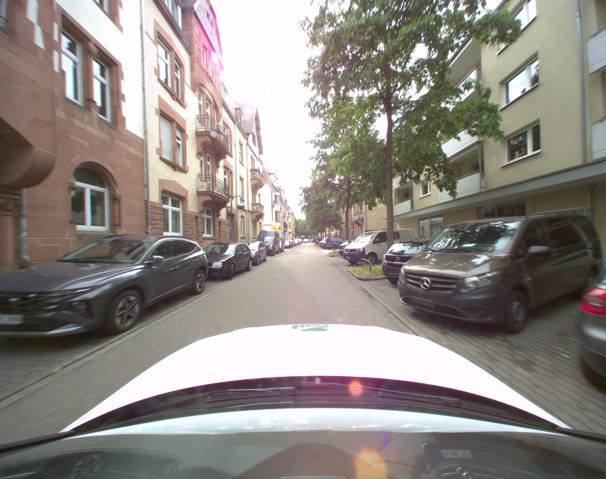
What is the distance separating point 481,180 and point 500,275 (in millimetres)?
11673

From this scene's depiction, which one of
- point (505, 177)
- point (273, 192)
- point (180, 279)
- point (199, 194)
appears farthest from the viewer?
point (273, 192)

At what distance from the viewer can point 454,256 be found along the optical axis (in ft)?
13.2

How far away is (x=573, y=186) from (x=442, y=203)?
577 centimetres

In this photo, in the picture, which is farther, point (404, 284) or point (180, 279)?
point (180, 279)

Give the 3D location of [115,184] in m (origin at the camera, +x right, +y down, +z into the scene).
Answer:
(-6.62, -1.84, 7.83)

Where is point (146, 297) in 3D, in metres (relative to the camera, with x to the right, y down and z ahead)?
(-3.13, 1.15, 4.41)

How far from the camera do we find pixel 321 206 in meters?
46.5

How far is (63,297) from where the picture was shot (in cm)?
318

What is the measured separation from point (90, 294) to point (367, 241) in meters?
11.1

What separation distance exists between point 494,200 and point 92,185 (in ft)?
54.4

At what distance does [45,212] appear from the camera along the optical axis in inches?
224

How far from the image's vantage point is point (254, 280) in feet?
28.5

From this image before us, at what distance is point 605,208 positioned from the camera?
743 centimetres

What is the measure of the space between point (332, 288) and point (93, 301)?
5.46m

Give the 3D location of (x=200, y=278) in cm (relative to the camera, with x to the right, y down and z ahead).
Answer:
(-313, 117, 662)

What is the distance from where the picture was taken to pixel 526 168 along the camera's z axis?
32.7 ft

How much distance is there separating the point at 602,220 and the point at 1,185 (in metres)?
16.4

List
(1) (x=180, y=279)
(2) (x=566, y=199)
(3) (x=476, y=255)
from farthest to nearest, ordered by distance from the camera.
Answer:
(2) (x=566, y=199)
(1) (x=180, y=279)
(3) (x=476, y=255)

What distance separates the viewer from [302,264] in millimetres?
14383

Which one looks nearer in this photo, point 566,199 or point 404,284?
point 404,284

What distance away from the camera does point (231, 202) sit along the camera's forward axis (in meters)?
19.2

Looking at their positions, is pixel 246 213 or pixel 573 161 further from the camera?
pixel 246 213
